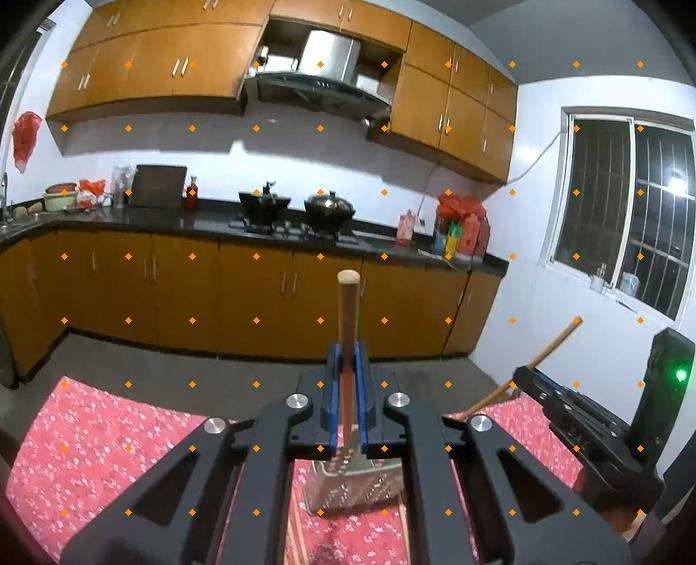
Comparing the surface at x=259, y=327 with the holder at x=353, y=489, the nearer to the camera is the holder at x=353, y=489.
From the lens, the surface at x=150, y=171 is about 133 centimetres away.
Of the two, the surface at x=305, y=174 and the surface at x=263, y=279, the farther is the surface at x=305, y=174.
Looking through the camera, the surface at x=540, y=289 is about 149 centimetres away.
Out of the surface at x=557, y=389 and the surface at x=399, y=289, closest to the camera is the surface at x=557, y=389.
